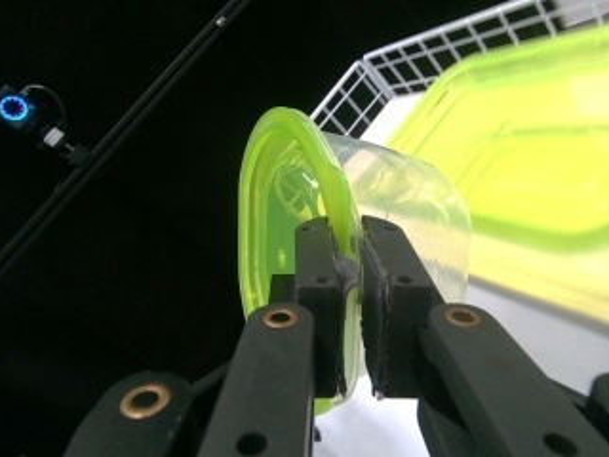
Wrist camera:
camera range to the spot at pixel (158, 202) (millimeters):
1146
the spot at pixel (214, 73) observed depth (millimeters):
1124
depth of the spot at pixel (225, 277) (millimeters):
1292
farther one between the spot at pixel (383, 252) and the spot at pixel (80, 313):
spot at pixel (80, 313)
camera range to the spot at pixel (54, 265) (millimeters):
1058
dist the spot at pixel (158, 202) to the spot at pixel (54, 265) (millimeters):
304
